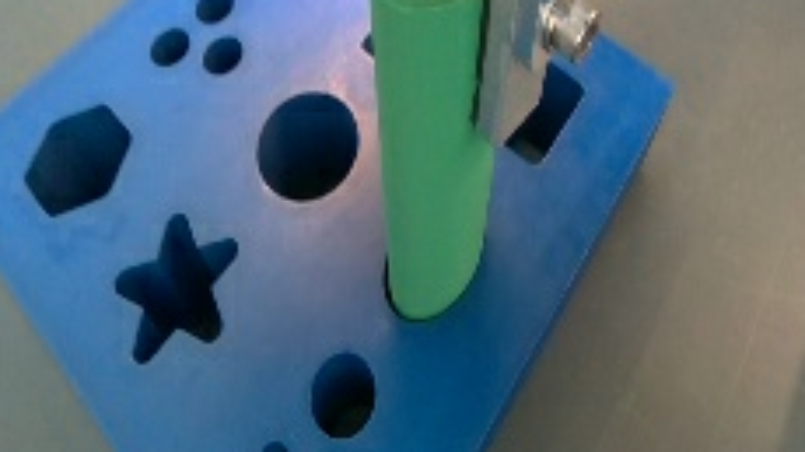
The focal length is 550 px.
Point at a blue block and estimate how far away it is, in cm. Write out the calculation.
Pixel: (201, 261)
Endpoints: (44, 76), (512, 390)
Apparent span = sqrt((512 - 44)**2 + (390 - 76)**2) = 564 px
Physical span ~ 23.0 cm
Depth = focal length * physical span / apparent span = 550 * 23.0 / 564 = 22.4 cm
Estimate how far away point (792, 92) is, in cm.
30.5
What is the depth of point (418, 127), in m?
0.144
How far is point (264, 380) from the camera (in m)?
0.190
